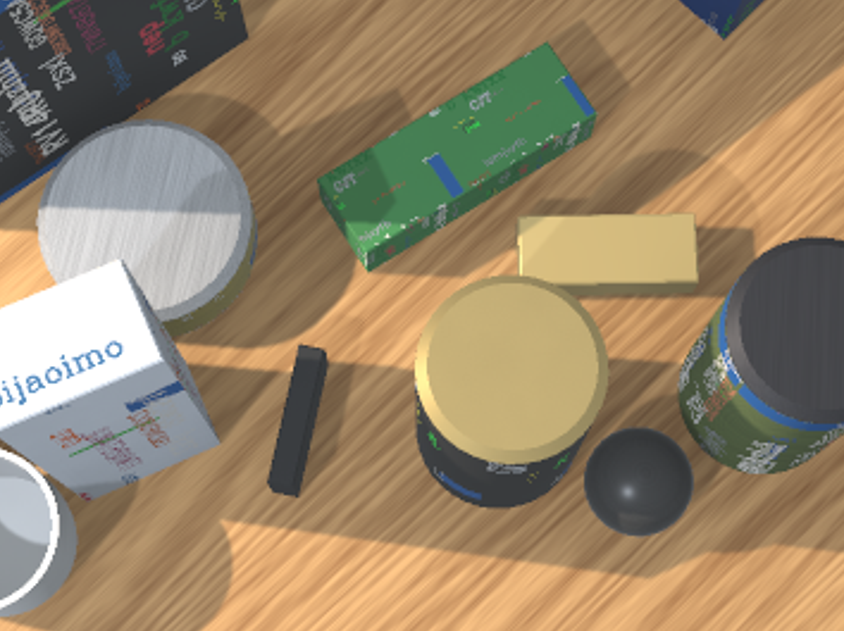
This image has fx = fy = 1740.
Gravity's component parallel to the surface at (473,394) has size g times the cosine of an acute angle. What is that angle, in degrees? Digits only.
90

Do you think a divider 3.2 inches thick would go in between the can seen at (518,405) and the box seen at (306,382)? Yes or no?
No

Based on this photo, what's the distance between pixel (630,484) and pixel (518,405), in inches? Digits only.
3.7

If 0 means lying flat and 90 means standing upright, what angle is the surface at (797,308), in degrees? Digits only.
0

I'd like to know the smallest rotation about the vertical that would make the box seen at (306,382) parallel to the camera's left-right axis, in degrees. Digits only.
78

